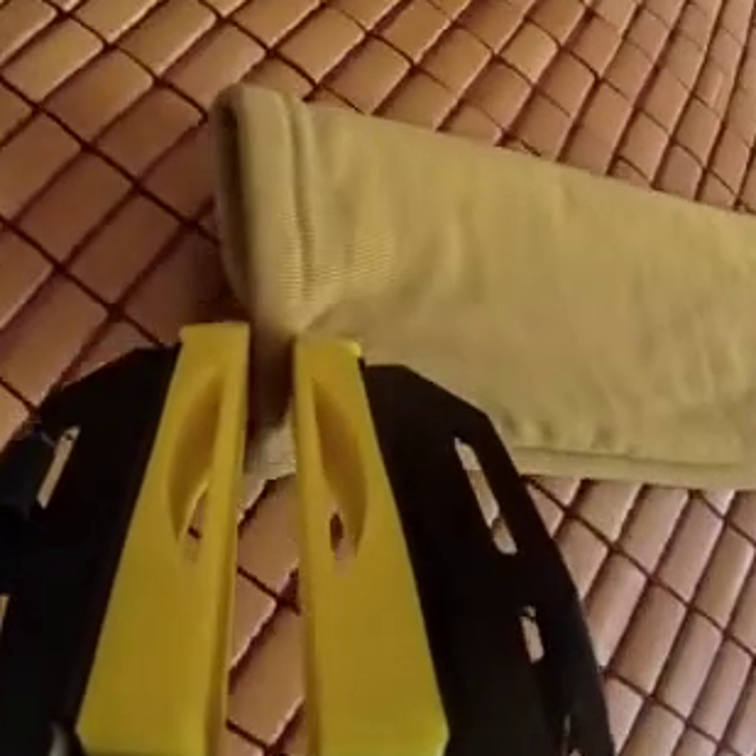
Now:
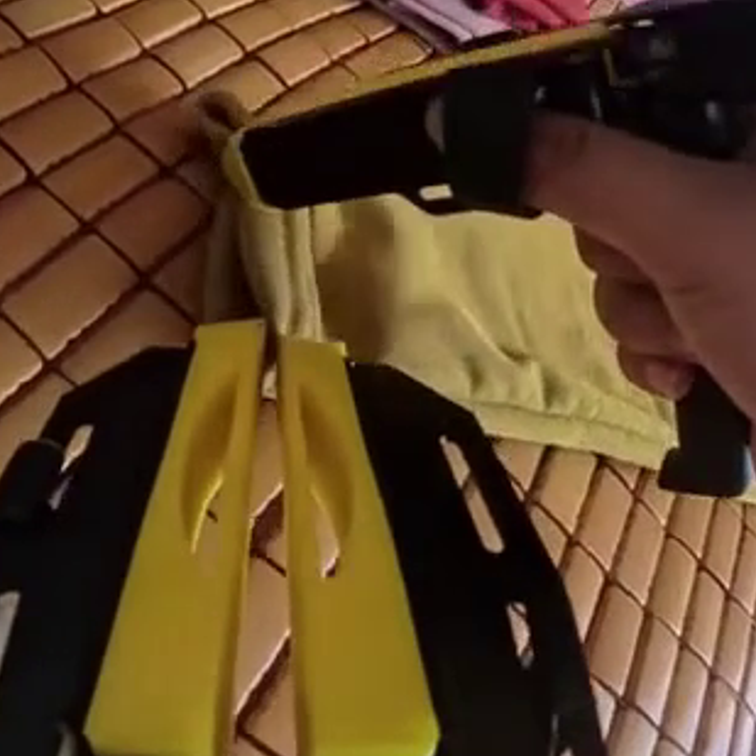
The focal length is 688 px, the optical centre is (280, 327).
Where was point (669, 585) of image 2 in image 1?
[719, 577]
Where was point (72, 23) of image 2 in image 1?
[77, 68]
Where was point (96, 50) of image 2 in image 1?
[106, 94]
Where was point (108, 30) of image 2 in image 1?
[116, 66]
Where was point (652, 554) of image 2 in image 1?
[703, 547]
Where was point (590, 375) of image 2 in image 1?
[648, 372]
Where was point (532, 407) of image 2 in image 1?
[574, 425]
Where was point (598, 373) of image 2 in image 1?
[658, 366]
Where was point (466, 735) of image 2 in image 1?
on the gripper
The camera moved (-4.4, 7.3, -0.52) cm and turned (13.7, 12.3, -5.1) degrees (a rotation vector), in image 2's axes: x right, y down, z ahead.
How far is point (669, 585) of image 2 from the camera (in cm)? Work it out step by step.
Match in image 1: (719, 577)
Lens distortion: too large to triangulate
Depth by eye ≈ 25.7 cm
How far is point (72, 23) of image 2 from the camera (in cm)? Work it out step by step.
Match in image 1: (77, 68)
Lens distortion: too large to triangulate
Depth by eye ≈ 26.0 cm
